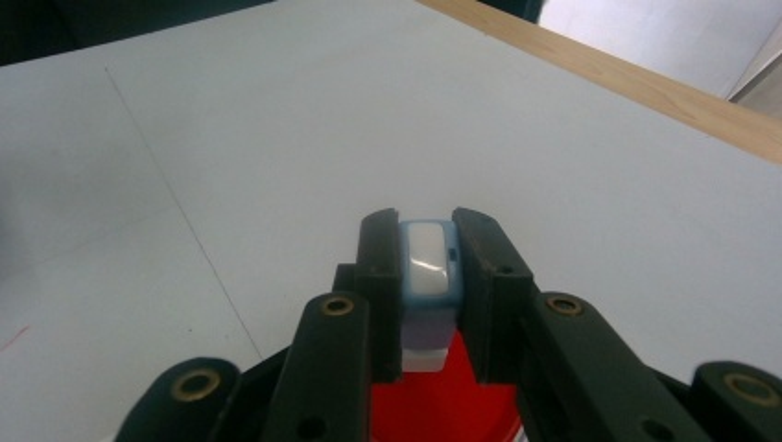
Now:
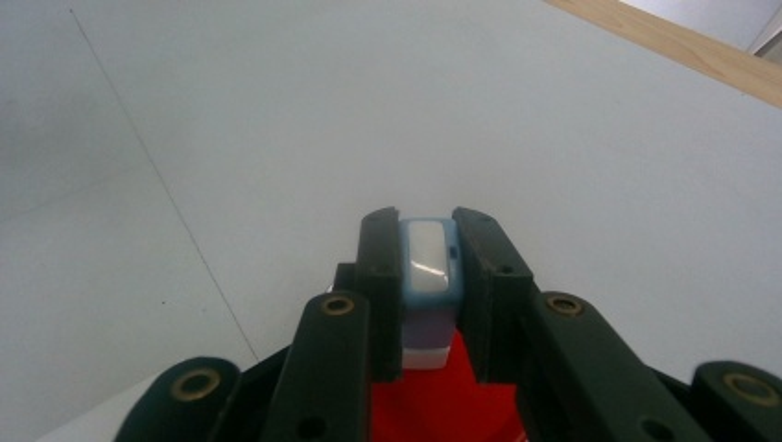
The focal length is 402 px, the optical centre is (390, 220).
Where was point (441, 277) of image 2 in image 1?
moved
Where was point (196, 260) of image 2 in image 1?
[218, 292]
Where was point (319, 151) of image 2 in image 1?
[328, 193]
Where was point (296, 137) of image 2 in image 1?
[306, 180]
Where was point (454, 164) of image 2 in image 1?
[448, 204]
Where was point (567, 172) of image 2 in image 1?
[550, 209]
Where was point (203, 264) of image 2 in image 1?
[225, 295]
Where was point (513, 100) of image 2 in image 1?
[501, 145]
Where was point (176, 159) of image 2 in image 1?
[200, 201]
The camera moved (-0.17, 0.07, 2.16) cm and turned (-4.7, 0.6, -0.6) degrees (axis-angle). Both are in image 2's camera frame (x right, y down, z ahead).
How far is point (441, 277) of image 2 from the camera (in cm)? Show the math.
Match in image 1: it moved, so can't triangulate
Depth by eye ≈ 8.8 cm
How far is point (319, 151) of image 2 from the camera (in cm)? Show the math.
Match in image 1: (328, 193)
Lens distortion: small
Corrected for the turn = (328, 193) rotated by (4.7, -0.6, 0.6) degrees = (324, 159)
Parallax in y = 159 − 151 = 8 px, too small to triangulate
Depth by eye ≈ 20.2 cm
